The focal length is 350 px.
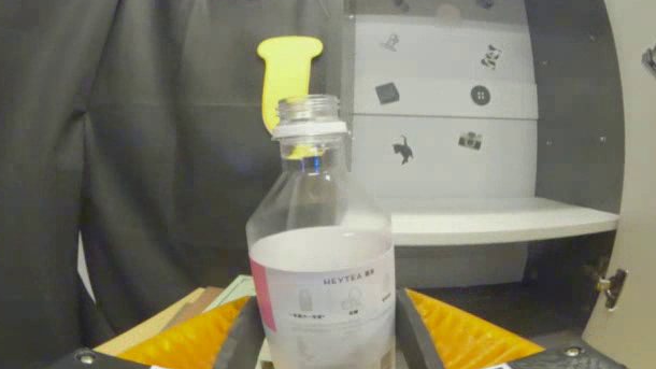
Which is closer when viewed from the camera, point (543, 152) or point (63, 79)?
point (543, 152)

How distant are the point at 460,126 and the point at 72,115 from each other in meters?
1.019

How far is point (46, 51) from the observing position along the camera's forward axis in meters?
0.638

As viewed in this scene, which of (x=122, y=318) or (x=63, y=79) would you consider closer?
(x=63, y=79)

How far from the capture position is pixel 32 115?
0.637m

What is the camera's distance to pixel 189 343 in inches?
4.18

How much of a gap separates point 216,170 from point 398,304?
790 millimetres

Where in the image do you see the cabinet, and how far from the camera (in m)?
[460, 56], 0.594 m

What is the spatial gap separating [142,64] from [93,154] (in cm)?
34.4

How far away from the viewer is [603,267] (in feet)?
1.118

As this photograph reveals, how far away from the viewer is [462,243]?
338 mm

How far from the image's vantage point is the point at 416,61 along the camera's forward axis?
1.989 ft

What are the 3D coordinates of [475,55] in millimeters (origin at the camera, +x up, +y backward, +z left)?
(279, -590, -297)

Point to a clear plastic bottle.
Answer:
(323,293)

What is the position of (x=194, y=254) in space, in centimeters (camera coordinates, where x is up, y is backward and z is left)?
(-23.6, -90.4, 37.1)

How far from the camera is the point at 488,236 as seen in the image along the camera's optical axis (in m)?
0.338

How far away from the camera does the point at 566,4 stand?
40.2 cm

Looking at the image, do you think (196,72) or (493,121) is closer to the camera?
(493,121)

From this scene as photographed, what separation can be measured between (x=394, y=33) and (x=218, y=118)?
0.505m
